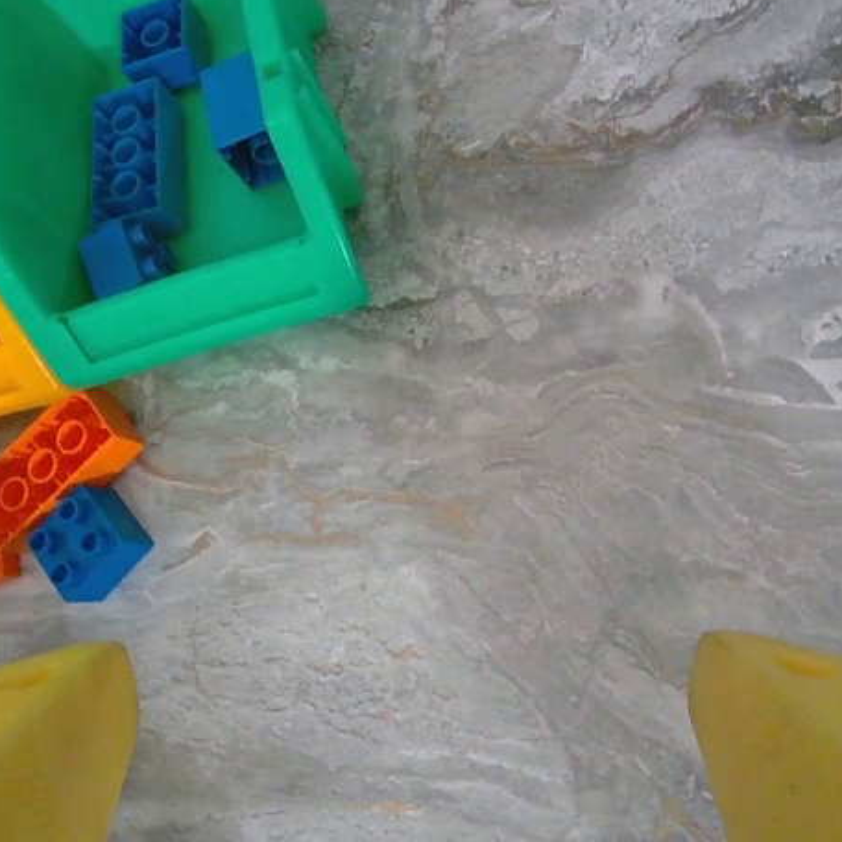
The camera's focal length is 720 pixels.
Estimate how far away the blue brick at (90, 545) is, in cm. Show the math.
True size ≈ 3.6 cm
Opposite edges: (57, 506), (119, 580)
Apparent size = sqrt((119 - 57)^2 + (580 - 506)^2) = 97 px
Depth = focal length * true size / apparent size = 720 * 3.6 / 97 = 26.7 cm
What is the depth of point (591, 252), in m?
0.255
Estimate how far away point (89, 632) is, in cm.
27.6
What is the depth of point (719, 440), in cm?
22.7
